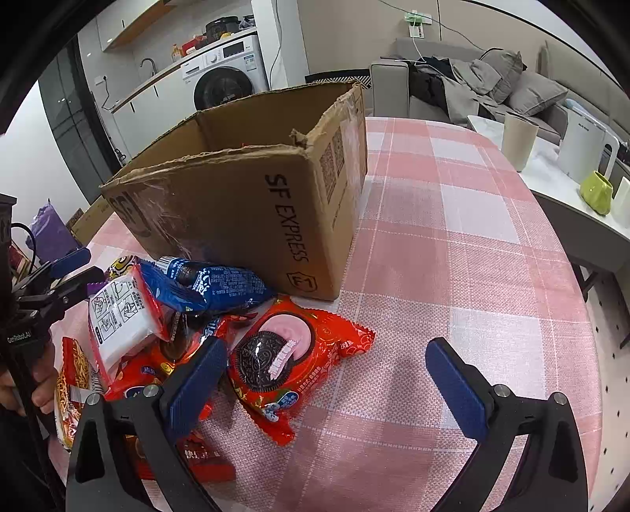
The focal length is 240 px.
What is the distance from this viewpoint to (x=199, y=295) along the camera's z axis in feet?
0.36

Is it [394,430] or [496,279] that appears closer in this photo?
[394,430]

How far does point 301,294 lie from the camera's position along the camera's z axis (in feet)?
0.54

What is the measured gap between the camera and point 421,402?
0.12 meters

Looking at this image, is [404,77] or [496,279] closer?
[496,279]

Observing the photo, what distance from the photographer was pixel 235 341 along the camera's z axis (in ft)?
0.51

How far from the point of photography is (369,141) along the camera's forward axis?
0.32 m

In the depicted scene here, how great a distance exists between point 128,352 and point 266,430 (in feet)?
0.33

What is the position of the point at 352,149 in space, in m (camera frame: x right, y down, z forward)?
(0.019, -0.087, 0.156)

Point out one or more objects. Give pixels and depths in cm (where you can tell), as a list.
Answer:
- white packet (117, 319)
- beige cup (519, 140)
- red Oreo packet (293, 360): 11.4 cm
- white side table (558, 184)

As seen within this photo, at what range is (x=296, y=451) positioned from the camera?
108mm

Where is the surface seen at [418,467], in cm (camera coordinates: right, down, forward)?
(5.1, 10.7, 9.3)

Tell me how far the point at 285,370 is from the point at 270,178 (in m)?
0.09

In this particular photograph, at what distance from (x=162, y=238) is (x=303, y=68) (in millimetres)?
1967

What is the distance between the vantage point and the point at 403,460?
9.7 cm

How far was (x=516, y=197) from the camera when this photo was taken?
214mm

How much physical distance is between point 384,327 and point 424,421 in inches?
2.57

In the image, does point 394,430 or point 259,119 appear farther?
point 259,119
